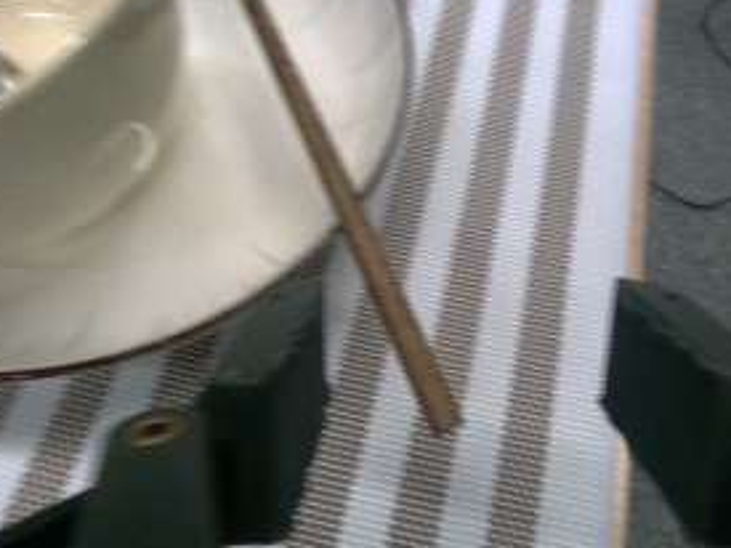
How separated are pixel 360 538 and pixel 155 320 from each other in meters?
0.074

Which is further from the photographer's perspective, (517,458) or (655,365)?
(517,458)

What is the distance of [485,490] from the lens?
138mm

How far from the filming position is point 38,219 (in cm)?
13.8

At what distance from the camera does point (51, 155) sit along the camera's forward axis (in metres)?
0.120

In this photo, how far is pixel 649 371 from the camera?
0.262 feet

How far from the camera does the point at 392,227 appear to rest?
17.3 cm

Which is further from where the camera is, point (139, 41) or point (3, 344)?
point (3, 344)

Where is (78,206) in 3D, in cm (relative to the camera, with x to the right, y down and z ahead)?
(-6.9, -1.6, 14.6)

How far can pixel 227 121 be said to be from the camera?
7.22 inches

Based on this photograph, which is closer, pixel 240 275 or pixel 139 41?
pixel 139 41

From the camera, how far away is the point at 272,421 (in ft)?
0.229

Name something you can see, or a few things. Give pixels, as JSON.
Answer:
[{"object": "wooden chopstick", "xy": [344, 211]}]

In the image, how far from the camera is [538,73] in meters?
0.198

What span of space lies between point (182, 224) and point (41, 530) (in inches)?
4.46

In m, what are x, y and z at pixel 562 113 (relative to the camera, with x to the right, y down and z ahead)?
(0.066, -0.054, 0.189)

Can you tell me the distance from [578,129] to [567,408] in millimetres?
94

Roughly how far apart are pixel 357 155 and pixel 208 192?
45 mm
